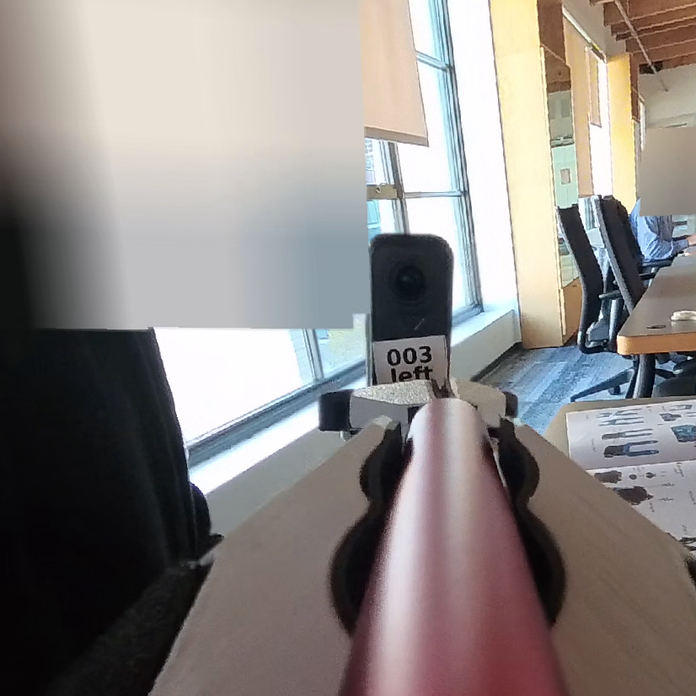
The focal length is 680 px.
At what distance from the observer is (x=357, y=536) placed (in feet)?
0.316

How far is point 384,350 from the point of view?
0.366m

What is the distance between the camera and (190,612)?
3.34 inches

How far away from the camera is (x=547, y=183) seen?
15.958 ft

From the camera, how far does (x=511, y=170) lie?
4964 mm

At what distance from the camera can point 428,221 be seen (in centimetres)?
461.4

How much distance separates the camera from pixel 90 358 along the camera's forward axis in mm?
341

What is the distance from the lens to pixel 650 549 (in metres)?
0.086
